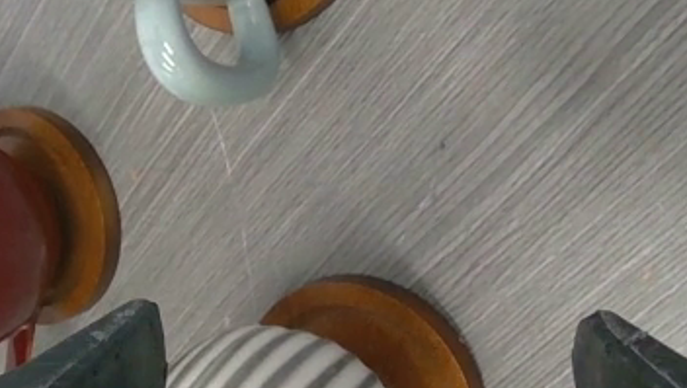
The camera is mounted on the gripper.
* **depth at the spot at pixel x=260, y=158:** 364 millimeters
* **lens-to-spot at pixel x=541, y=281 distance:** 311 millimeters
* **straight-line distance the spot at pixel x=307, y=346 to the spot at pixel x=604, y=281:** 109 millimeters
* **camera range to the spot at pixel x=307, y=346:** 300 millimeters
